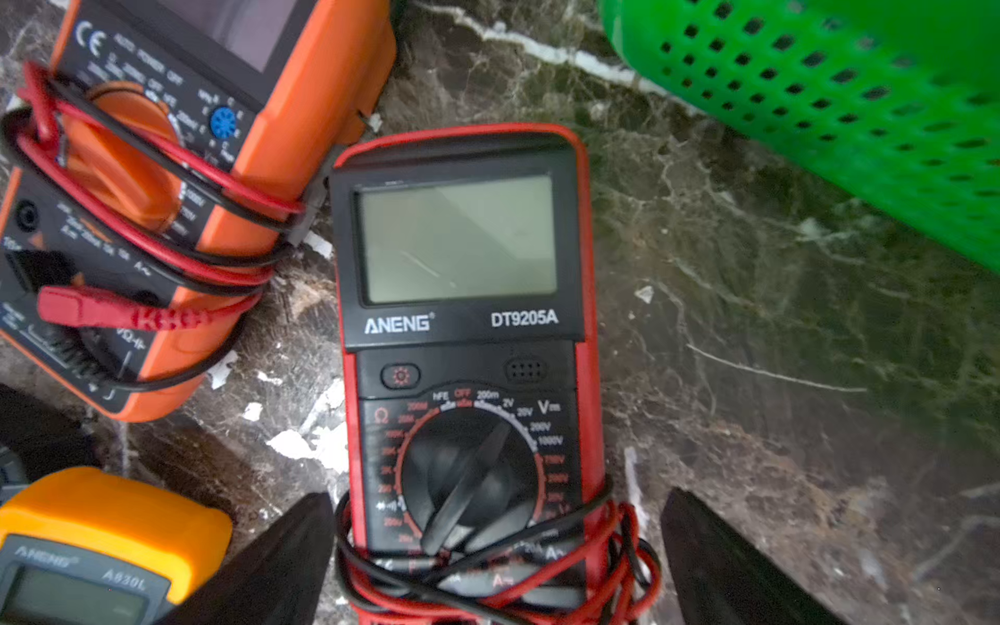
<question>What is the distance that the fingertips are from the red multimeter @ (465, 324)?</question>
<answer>Around 5.1 centimeters, I'd say.</answer>
